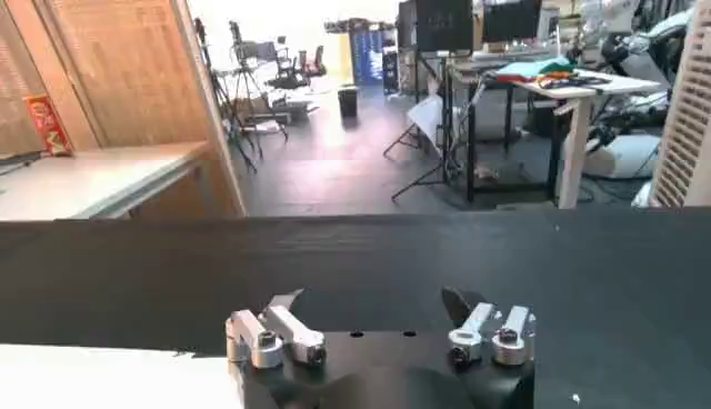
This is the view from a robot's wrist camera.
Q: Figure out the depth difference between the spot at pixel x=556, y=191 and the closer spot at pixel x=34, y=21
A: 1.14 m more distance.
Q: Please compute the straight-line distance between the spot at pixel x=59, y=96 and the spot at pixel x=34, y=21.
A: Looks like 0.27 m.
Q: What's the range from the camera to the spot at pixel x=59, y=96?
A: I'd estimate 1.45 m.
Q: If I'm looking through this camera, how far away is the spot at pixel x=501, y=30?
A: Roughly 3.86 m.
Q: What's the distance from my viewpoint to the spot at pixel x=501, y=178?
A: 2.81 m from the camera.
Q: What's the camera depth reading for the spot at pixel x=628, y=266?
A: Around 0.42 m.
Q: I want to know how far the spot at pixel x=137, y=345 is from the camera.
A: It's roughly 0.39 m from the lens.
